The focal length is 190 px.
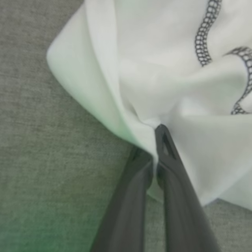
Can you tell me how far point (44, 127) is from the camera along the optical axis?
0.095 m

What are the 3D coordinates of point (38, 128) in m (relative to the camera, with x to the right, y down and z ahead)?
(-0.040, 0.001, 0.094)

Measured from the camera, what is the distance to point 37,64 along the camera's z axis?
0.312 feet

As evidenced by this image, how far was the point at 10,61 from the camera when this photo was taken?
3.70 inches

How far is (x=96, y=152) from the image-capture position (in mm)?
97

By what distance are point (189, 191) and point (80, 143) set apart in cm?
5.5

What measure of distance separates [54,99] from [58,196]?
0.045m

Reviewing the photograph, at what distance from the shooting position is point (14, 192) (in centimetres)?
9.1

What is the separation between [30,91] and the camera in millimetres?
94

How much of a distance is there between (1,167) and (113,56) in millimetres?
72

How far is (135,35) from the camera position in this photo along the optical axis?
4.09 inches

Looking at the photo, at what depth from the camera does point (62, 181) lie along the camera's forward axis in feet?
0.308

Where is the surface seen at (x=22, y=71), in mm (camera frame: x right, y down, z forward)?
(-49, -26, 94)

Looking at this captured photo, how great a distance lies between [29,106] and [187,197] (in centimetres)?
7.9

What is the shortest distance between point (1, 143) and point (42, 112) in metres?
0.022

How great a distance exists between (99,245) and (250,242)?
0.334ft

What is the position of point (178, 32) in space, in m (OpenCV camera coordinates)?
(0.028, -0.051, 0.101)

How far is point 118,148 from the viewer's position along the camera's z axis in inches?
3.84
